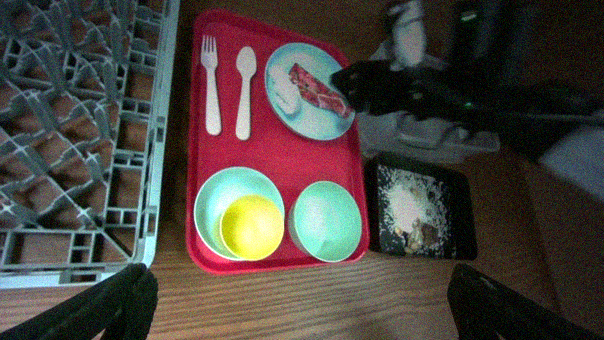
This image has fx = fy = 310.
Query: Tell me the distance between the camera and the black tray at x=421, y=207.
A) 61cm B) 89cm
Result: A) 61cm
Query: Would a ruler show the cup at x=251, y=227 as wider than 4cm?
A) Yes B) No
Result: A) Yes
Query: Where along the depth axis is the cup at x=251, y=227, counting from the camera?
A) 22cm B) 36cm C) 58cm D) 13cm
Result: B) 36cm
